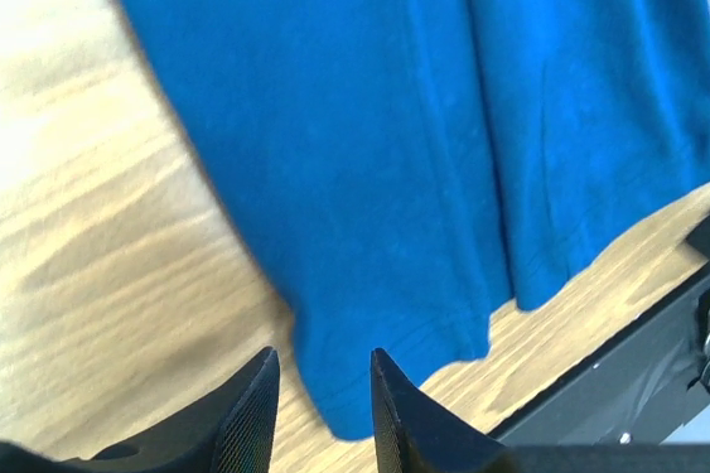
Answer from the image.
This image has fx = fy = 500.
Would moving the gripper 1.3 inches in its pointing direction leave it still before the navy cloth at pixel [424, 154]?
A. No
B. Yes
B. Yes

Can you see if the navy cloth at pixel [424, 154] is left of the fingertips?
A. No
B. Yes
A. No

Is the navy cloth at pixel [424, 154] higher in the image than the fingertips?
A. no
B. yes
B. yes

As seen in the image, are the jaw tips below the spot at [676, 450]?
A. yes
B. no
B. no

